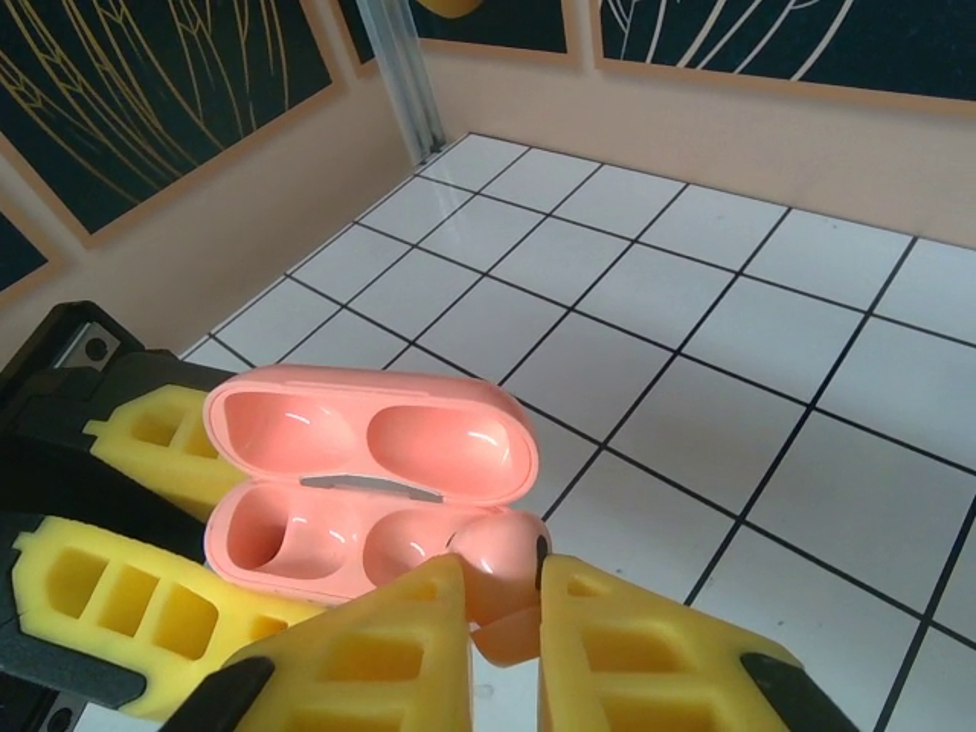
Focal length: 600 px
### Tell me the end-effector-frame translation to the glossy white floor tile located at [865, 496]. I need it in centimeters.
right 22 centimeters, down 15 centimeters, forward 22 centimeters

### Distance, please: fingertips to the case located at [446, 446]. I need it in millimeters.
around 26 millimeters

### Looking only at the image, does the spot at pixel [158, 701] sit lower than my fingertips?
yes

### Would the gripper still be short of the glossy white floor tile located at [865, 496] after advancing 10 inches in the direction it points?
no

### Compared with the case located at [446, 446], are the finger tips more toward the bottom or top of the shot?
bottom

